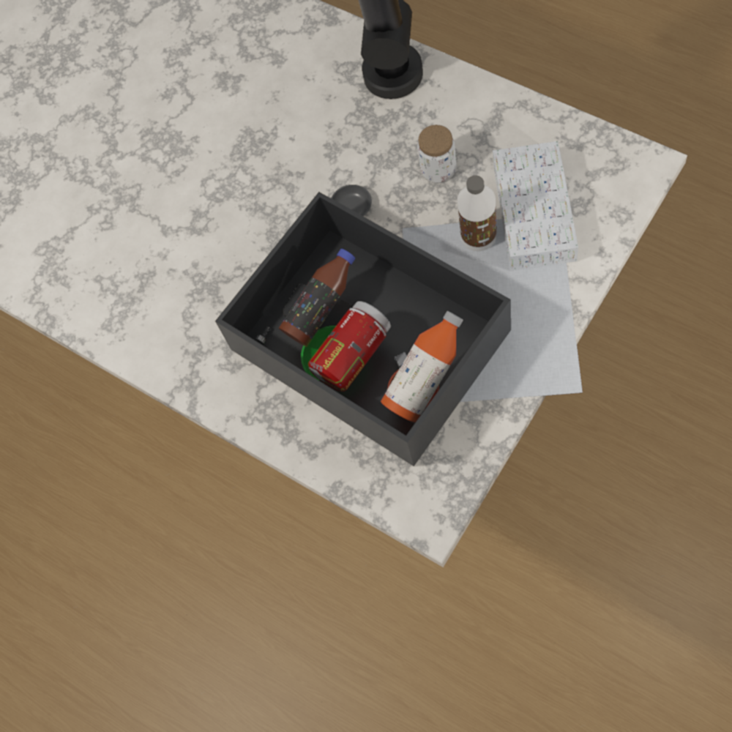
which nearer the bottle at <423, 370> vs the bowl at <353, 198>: bottle
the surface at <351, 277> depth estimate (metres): 2.1
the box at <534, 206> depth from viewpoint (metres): 2.0
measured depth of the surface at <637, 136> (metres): 2.1
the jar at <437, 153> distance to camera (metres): 2.0
